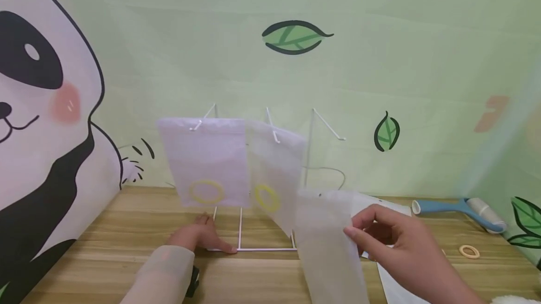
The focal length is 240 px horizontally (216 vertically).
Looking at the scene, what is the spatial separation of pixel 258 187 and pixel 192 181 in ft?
0.48

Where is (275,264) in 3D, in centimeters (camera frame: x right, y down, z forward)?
(1.0, 25.6, 49.2)

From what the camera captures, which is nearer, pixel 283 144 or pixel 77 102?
pixel 283 144

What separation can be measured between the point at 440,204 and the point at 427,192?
0.192ft

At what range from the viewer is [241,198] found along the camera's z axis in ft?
1.73

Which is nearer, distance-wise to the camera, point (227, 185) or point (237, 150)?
point (237, 150)

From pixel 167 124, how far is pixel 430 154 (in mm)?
645

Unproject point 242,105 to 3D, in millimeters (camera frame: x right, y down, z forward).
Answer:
(-67, -121, 570)

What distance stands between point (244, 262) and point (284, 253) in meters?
0.09

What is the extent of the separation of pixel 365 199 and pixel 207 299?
1.638ft

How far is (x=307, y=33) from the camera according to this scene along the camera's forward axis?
18.96 inches

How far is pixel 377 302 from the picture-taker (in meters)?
0.41

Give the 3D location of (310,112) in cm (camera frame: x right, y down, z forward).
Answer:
(9.5, -10.7, 58.0)

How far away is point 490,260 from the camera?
52.7cm

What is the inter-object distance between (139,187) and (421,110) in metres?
0.78

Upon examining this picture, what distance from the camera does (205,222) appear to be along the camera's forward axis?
54.6 cm

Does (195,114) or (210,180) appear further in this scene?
(195,114)

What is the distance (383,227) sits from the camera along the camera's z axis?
28.4cm

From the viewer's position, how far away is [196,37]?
1.550 ft

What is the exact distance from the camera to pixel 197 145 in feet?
1.51

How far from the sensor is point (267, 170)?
0.51 m
